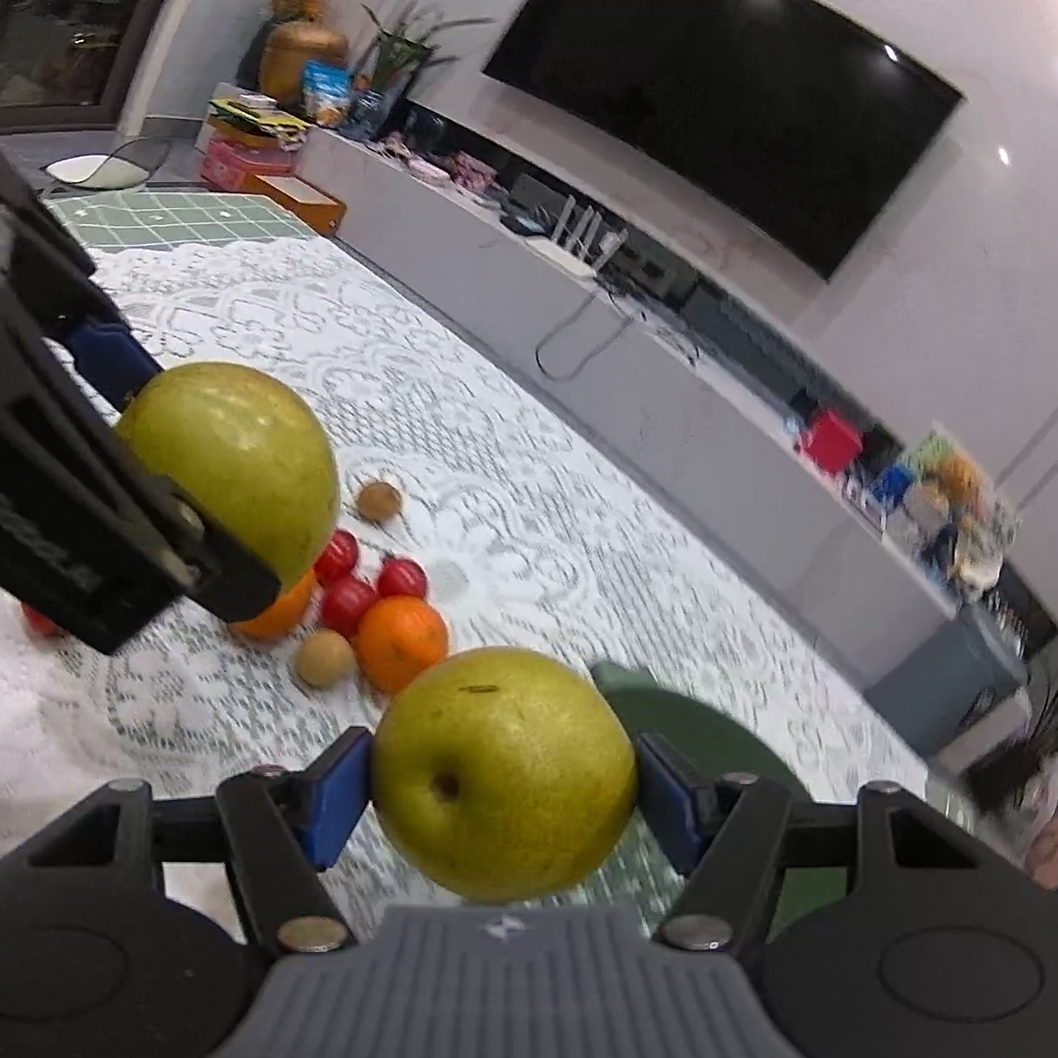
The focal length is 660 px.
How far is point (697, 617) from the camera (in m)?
0.518
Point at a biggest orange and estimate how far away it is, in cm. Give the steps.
Position in the image: (402, 637)
Edges: (360, 667), (436, 611)
Span in the image = sqrt((436 - 360)**2 + (667 - 611)**2) = 94 px
Physical span ~ 4.6 cm
Depth = focal length * physical span / span in the image = 660 * 4.6 / 94 = 32.3 cm
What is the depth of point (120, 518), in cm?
8.5
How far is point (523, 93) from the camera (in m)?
1.601
